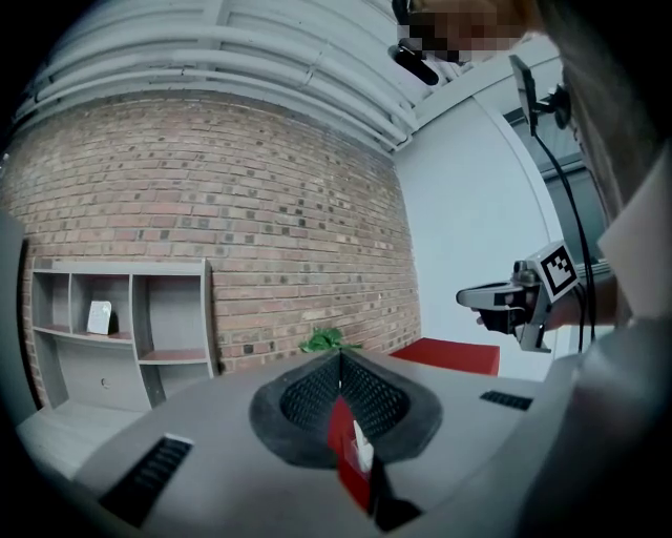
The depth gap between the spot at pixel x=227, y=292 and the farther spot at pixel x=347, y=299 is 12 inches.
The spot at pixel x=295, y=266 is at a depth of 29 inches.
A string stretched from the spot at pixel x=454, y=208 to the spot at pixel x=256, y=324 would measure 61 inches.
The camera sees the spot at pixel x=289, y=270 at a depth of 29 inches.
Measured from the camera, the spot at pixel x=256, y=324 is 24 inches away.
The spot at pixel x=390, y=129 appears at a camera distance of 42 inches.
